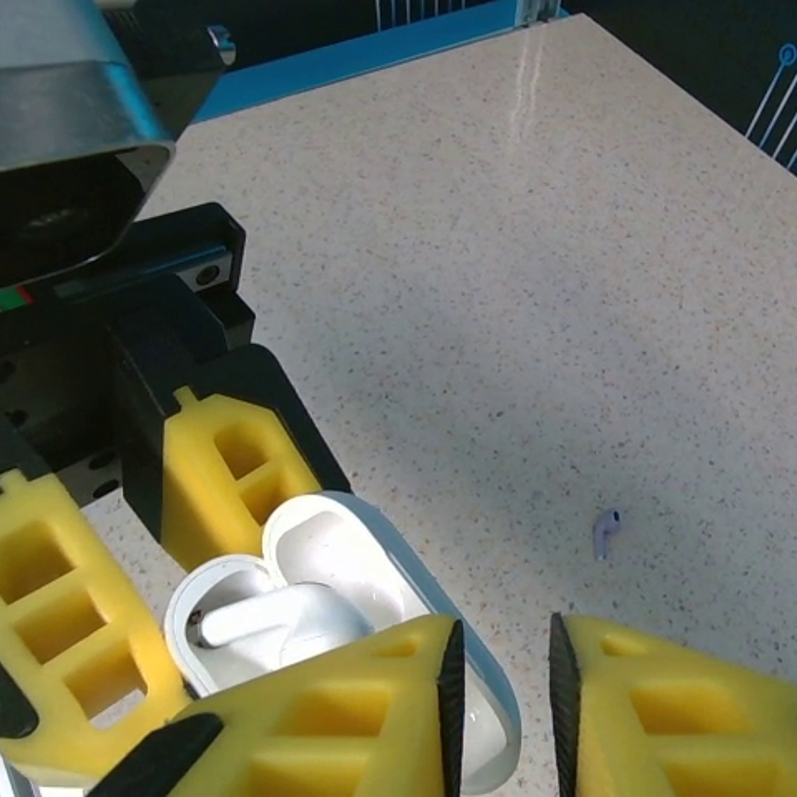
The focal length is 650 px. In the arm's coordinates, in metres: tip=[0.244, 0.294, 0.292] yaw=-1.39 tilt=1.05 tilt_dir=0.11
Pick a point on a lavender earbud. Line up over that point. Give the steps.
Lavender earbud: pixel (606, 532)
Where the gripper would land: (492, 674)
Error right in the picture ≈ 0.098 m
Error up in the picture ≈ 0.136 m
Picture right, in the arm's axes = (cos(yaw), sin(yaw)) = (cos(-1.39), sin(-1.39)) = (0.180, -0.984)
Picture up, in the arm's axes = (-sin(yaw), cos(yaw)) = (0.984, 0.180)
Move = error right · picture right + error up · picture up = 0.098 · (0.180, -0.984) + 0.136 · (0.984, 0.180) = (0.151, -0.072) m
Goal = tip + move = (0.244, 0.294) + (0.151, -0.072) = (0.395, 0.222) m
Length of the move = √(0.151² + (-0.072)²) = 0.167 m
Lined up before the move (within 0.02 m)? 0.167 ≥ 0.02, so no
